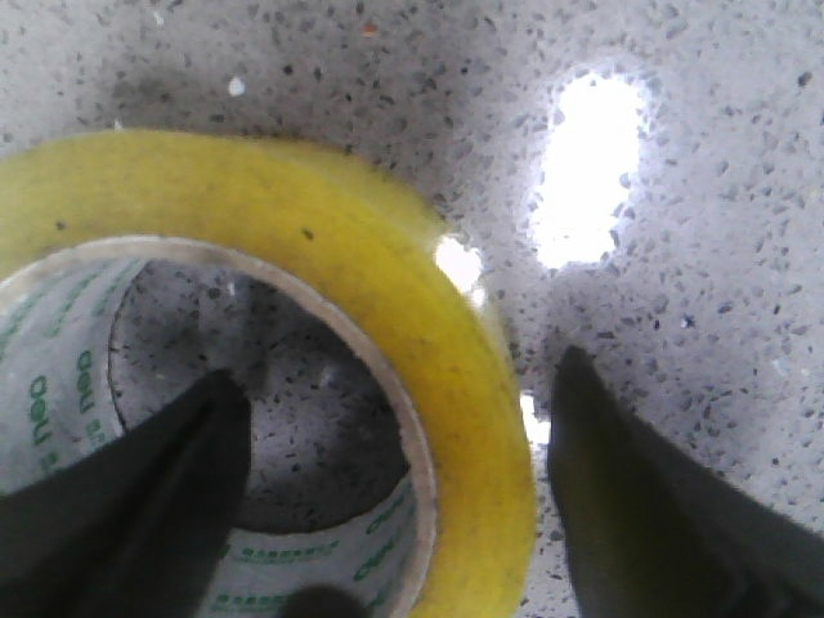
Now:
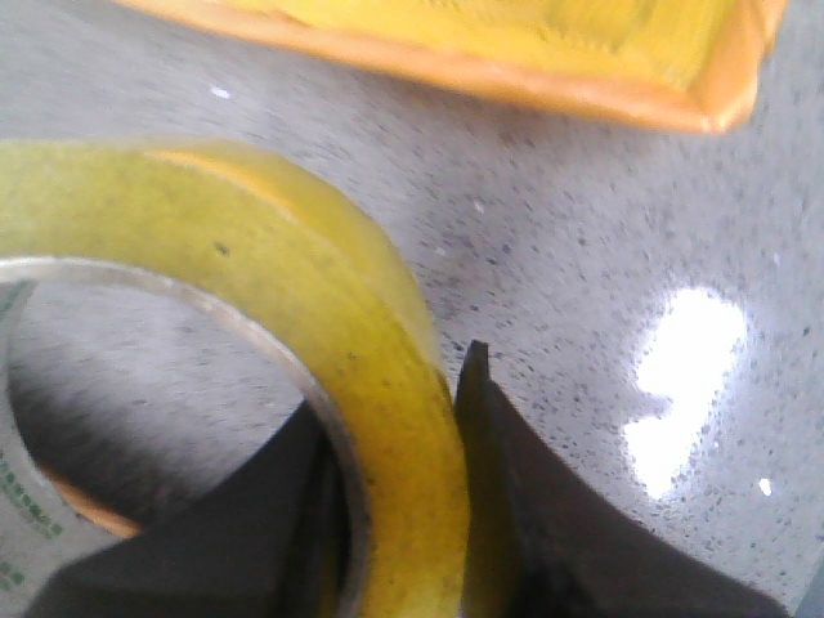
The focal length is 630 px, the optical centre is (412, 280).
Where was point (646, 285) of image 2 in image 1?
[503, 82]
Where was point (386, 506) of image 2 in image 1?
moved
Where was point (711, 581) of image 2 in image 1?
on the gripper
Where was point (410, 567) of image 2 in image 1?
moved
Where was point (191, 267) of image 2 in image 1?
moved
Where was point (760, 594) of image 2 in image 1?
on the gripper
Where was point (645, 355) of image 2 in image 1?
[532, 213]
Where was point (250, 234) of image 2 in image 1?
moved
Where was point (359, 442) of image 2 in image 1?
moved
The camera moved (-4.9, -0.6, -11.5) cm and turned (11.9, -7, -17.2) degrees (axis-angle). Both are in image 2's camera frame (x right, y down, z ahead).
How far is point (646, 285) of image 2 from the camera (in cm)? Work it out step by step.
In image 1: (503, 82)
Lens distortion: small
Without the rotation = (503, 82) rotated by (-11.9, 7, 17.2) degrees = (613, 260)
Disparity in x = 613 - 646 = -33 px
Pixels from centre = 613 - 412 = 201 px
Depth = (focal length * move right - pixels from centre * move ahead) / disparity = (630 * (-4.9) - 201 * (-11.5)) / (-33) = (-3087 - (-2311.5)) / (-33) = -775.5 / (-33) = 23.5 cm
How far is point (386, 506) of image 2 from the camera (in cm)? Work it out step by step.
In image 1: it moved, so can't triangulate
Depth by eye ≈ 9.7 cm
